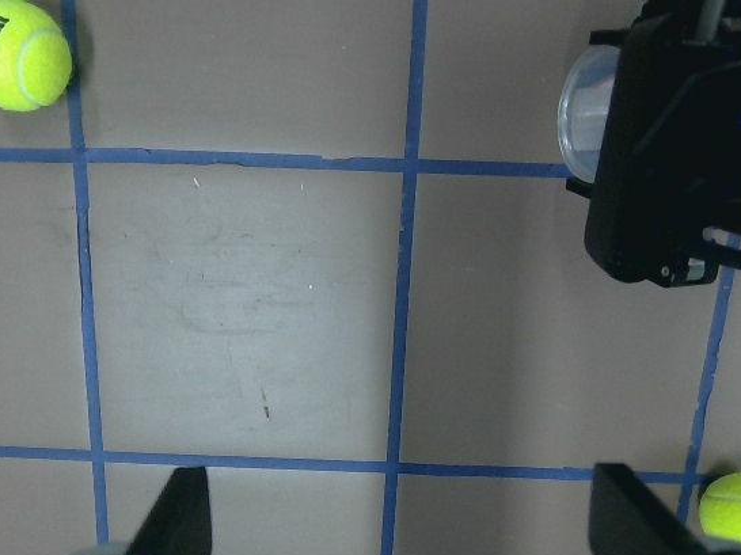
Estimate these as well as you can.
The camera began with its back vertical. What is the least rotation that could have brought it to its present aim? about 80 degrees
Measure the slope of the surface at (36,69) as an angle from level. about 59 degrees
